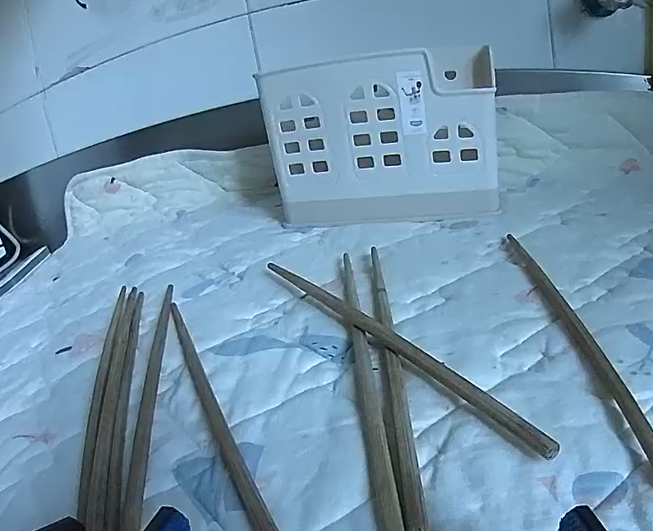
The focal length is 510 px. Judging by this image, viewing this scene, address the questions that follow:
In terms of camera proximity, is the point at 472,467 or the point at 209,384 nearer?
the point at 472,467

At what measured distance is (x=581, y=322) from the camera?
22.8 cm

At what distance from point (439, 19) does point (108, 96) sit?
0.42 meters

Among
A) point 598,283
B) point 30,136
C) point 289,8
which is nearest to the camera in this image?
point 598,283

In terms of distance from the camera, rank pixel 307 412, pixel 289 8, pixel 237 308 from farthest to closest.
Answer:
pixel 289 8 > pixel 237 308 > pixel 307 412

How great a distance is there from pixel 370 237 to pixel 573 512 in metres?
0.31

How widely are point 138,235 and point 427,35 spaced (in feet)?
1.26

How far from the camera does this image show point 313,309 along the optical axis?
0.30 m

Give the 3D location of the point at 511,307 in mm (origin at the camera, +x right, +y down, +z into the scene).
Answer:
(100, 20, 262)

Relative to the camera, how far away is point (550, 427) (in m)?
0.18

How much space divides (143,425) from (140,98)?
50.6 centimetres

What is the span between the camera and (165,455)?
0.21 meters

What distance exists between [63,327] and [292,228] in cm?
21.4

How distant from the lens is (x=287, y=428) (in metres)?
0.21

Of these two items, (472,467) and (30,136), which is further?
(30,136)

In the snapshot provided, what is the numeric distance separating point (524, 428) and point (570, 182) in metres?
0.36

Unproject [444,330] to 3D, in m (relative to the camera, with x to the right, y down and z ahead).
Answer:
(0.060, 0.033, 0.253)

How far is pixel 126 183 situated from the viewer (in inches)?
24.25

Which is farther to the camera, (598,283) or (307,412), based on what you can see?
(598,283)

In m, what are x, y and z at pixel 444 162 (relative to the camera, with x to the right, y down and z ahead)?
(0.092, -0.085, 0.393)

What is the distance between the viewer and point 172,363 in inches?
10.85

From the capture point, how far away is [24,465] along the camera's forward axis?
0.714 feet

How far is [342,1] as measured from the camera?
0.51 metres
